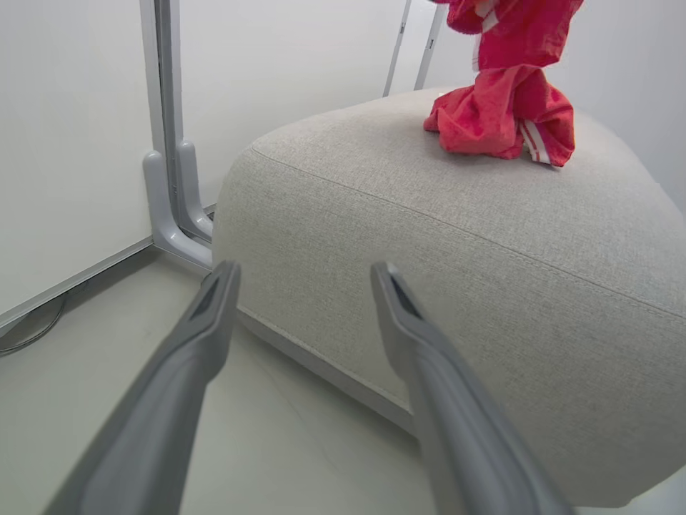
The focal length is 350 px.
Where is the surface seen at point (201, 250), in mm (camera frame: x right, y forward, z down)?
(-271, 646, -13)

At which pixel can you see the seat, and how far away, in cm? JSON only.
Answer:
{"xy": [432, 236], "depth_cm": 32.3}

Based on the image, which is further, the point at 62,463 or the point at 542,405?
the point at 62,463

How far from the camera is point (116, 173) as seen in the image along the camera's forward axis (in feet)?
1.691

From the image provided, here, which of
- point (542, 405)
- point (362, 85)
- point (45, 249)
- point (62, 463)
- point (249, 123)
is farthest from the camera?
point (362, 85)

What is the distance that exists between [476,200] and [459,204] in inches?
0.68

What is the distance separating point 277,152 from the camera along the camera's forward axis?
398 mm

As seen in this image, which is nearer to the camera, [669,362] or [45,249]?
[669,362]

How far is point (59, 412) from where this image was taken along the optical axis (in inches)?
16.83

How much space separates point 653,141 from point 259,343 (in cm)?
126.4

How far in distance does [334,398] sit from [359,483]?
0.117m

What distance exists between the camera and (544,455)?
33.6cm

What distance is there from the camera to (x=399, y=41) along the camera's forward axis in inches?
51.59

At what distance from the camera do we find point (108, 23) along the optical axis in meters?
0.415

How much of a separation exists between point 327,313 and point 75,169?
410 mm

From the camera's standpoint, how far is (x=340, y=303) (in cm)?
38.1

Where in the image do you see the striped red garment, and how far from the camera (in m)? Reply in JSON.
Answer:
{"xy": [496, 117], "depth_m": 0.345}

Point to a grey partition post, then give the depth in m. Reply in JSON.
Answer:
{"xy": [170, 179], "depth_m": 0.630}

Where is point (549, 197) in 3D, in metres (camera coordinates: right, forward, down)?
(0.199, 0.348, -0.059)

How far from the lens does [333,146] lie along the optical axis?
0.396 meters
